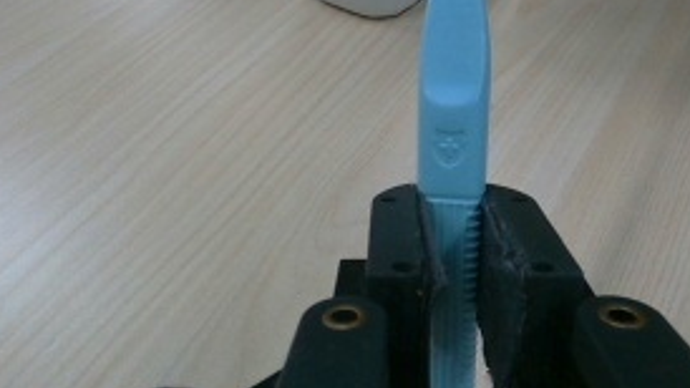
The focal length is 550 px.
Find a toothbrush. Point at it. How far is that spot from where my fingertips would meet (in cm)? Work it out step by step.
Where the fingertips would meet: at (452, 227), depth ≈ 11.4 cm
Toothbrush: at (454, 46), depth ≈ 8.1 cm
Forward = object depth − fingertip depth = 8.1 − 11.4 = -3.3 cm
Right of the fingertips ≈ -0.2 cm
Down from the fingertips ≈ -2.9 cm
Total distance = √(forward² + right² + down²) = √((-3.3)² + (-0.2)² + (-2.9)²) = 4.4 cm
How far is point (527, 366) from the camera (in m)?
0.069
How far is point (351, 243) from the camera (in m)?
0.210
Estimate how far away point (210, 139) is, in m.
0.253
